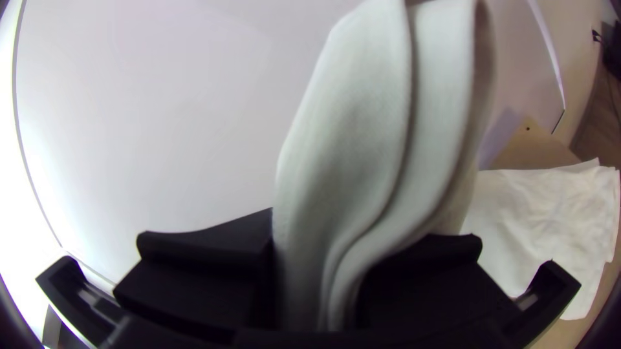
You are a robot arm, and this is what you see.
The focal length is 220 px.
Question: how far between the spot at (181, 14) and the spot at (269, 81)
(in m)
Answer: 0.175m

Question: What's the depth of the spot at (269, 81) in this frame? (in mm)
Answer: 313mm

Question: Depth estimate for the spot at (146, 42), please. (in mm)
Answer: 244mm

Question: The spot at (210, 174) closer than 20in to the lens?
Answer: yes

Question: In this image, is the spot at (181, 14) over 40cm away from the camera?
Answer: no

